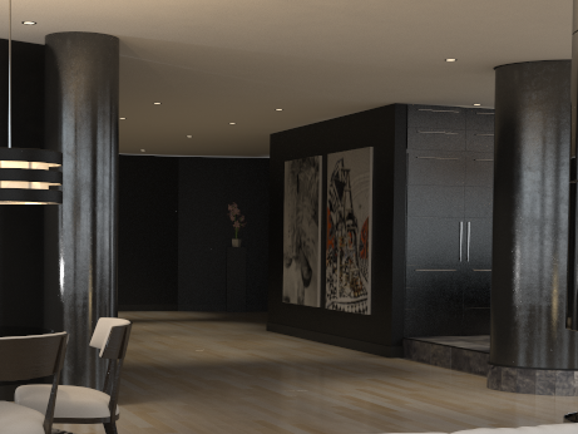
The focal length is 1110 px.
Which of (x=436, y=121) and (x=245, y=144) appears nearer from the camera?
(x=436, y=121)

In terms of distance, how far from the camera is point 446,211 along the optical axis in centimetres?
1217

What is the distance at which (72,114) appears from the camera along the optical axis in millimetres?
8017

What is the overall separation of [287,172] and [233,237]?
5127mm

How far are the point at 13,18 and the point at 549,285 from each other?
4.72 meters

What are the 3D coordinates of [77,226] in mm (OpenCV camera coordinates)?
(-1540, 69, 7994)

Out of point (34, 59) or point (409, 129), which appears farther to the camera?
point (409, 129)

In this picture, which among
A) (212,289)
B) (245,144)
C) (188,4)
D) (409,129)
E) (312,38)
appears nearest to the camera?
(188,4)

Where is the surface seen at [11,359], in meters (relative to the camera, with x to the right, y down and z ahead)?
(-1.21, 0.62, 4.77)

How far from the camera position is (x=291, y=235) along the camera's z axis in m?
14.5

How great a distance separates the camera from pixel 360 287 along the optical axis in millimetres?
12581

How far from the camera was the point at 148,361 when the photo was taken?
1118 cm

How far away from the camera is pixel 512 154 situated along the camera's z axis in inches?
368

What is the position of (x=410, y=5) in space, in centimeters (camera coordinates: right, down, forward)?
(76, -133, 714)

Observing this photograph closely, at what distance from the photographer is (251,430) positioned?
7150mm

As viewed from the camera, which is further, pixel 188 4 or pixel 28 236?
pixel 28 236

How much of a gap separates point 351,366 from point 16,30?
487 cm

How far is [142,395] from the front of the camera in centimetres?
870

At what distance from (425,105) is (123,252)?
27.9 ft

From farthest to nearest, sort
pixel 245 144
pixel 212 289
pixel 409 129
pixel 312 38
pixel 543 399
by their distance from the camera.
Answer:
1. pixel 212 289
2. pixel 245 144
3. pixel 409 129
4. pixel 543 399
5. pixel 312 38

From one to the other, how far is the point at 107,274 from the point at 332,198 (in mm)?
5599

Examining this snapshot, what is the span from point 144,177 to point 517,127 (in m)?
11.0

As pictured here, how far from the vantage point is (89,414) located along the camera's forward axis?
5553 mm
